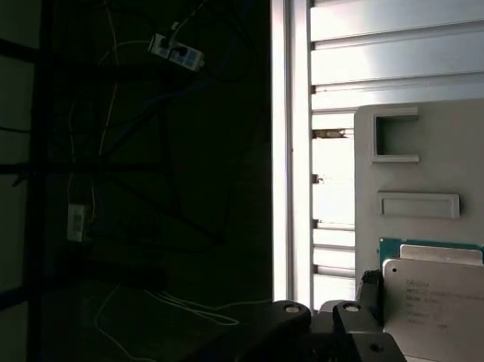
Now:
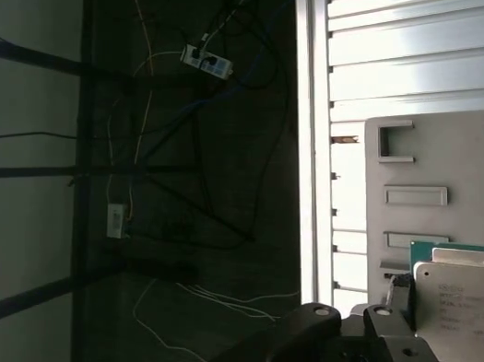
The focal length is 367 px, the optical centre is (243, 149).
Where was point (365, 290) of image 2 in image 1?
hidden
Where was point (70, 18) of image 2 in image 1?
[27, 2]
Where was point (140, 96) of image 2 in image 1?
[104, 88]
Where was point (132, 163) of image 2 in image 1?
[94, 160]
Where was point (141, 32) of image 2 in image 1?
[106, 19]
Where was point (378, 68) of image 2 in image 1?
[371, 45]
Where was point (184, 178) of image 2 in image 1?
[151, 177]
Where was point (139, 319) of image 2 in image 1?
[101, 328]
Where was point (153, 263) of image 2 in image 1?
[117, 269]
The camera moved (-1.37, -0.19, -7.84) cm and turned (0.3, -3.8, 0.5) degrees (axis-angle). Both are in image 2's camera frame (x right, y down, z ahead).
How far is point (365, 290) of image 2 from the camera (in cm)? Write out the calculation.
In image 1: hidden, so can't triangulate
Estimated depth ≈ 36.2 cm
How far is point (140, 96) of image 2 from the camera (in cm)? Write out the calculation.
In image 1: (104, 88)
Lens distortion: small
With the camera's turn undone = (104, 88) rotated by (-0.3, 3.8, -0.5) degrees = (131, 92)
Parallax in x = 131 − 140 = -9 px, too small to triangulate
Estimated depth ≈ 144.0 cm
